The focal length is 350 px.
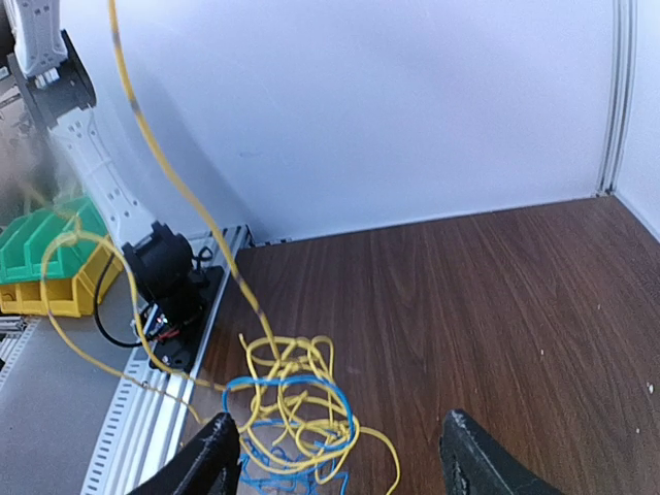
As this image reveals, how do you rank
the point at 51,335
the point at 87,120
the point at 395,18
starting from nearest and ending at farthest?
the point at 87,120
the point at 395,18
the point at 51,335

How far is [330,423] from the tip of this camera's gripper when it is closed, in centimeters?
26.3

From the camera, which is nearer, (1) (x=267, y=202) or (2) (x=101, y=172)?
(2) (x=101, y=172)

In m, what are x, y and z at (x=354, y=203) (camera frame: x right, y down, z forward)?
(0.033, -0.073, 0.612)

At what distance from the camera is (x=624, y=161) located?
494 millimetres

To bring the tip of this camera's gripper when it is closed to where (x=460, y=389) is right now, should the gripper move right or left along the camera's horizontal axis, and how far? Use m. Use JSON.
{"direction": "right", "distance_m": 0.127}

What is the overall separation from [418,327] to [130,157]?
56.7cm

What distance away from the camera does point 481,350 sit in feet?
1.15

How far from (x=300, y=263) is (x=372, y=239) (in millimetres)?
117

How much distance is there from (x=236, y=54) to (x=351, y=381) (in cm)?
47.1

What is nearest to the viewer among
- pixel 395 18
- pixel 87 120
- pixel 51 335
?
pixel 87 120

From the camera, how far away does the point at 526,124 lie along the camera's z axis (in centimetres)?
50.2

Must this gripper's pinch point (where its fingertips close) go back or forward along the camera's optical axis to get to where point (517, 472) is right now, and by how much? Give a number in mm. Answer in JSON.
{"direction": "back", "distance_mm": 36}

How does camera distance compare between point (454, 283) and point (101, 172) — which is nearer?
point (101, 172)

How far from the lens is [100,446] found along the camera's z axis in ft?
1.05

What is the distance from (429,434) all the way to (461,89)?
47.0 cm

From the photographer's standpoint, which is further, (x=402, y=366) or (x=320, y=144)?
(x=320, y=144)

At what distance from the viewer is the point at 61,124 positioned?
31.5 centimetres

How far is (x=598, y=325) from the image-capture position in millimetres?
328

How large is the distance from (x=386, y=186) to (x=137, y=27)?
49.5 cm

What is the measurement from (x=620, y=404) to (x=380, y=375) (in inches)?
10.55

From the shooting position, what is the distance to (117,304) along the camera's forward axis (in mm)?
535

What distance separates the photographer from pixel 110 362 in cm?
43.2

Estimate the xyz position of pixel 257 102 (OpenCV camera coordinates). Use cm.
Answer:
(-12.1, -22.2, 50.4)

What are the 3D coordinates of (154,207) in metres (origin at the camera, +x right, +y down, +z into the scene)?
(-0.359, -0.075, 0.629)

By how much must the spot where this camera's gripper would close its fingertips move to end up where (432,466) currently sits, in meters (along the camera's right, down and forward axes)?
(0.087, 0.147, 0.175)

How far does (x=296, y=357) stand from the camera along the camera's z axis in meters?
0.40
